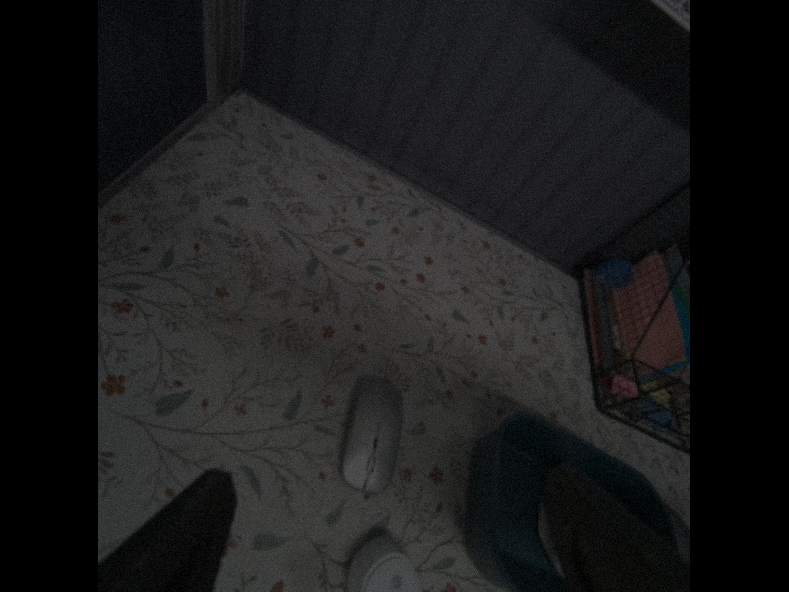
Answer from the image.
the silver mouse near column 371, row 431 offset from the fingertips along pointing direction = 18 cm
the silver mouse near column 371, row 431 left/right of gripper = left
